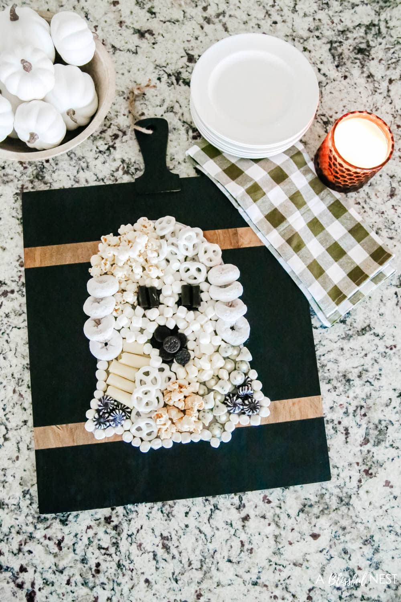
Prompt: For a two-finger grasp, how wide is the ghost shaped snack arrangement (centimeters)? Use a full sentence.
Response: Measured across, the ghost shaped snack arrangement comes to 23.1cm.

Prompt: What's the z-distance of the ghost shaped snack arrangement from the camera (centimeters)? Use a full sentence.
Response: The range from the camera to the ghost shaped snack arrangement is 89.4cm.

Prompt: How far is it from the ghost shaped snack arrangement at x=168, y=340 over to the white pumpkin at x=73, y=96 (centimeters)? Use a full sentence.
Response: The ghost shaped snack arrangement at x=168, y=340 and the white pumpkin at x=73, y=96 sit about 36.2cm from each other.

Prompt: Estimate the actual length of the ghost shaped snack arrangement. In centimeters, please. Use a full sentence.
Response: Judging from the image, the ghost shaped snack arrangement is about 33.4cm long.

Prompt: How wide is the white pumpkin at x=73, y=96, so I know how far to open the claw (centimeters)? Use a full sentence.
Response: The width of the white pumpkin at x=73, y=96 is 8.4cm.

Prompt: Planning a pinch grasp: is the black cutting board narrower than the 20cm finger gap? Return a boolean.
Response: false

